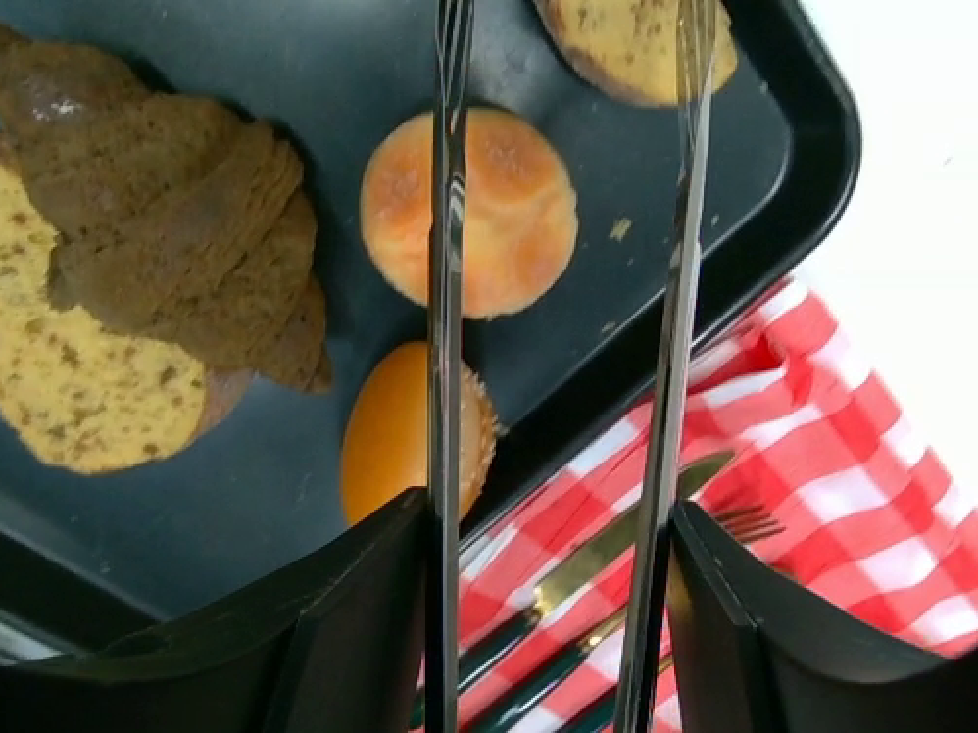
**Is the bigger seeded slice @ x=40, y=365 less or more of a hazard to an arm working on the left side of the view than to one on the right?**
More.

**If a sheet slid horizontally across the camera's lens and covered the dark croissant @ x=177, y=220 before the bread @ x=618, y=12, which side did it come in from, right or left?**
Left.

**To push the bigger seeded slice @ x=40, y=365 closer to the bread @ x=618, y=12, which way in the camera image should the gripper shove it, left or right?**
Right.

**Which way, left or right, should you tell someone standing in front of the camera and facing it to turn so the dark croissant @ x=177, y=220 is straight ahead?**
Right.

**If y grows downward from the top of the photo, does the bread @ x=618, y=12 have a bigger y than the bigger seeded slice @ x=40, y=365?**
No.

